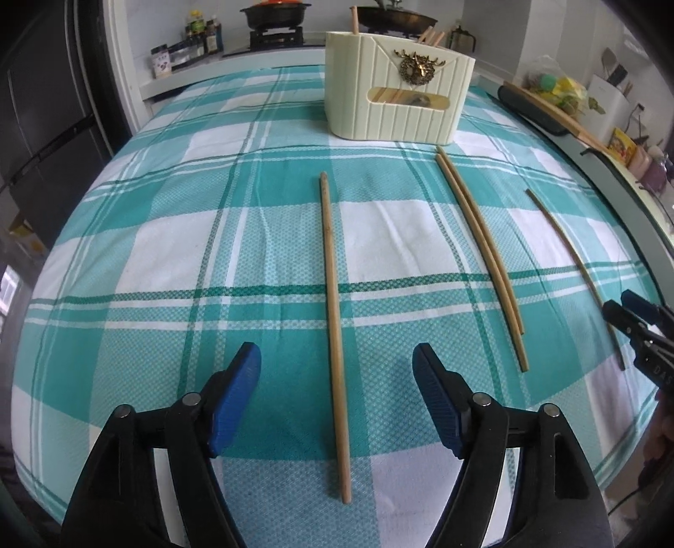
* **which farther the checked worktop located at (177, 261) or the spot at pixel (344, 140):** the spot at pixel (344, 140)
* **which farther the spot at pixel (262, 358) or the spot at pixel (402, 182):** the spot at pixel (402, 182)
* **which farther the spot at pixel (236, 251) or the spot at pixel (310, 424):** the spot at pixel (236, 251)
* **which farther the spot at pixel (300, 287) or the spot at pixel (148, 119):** the spot at pixel (148, 119)
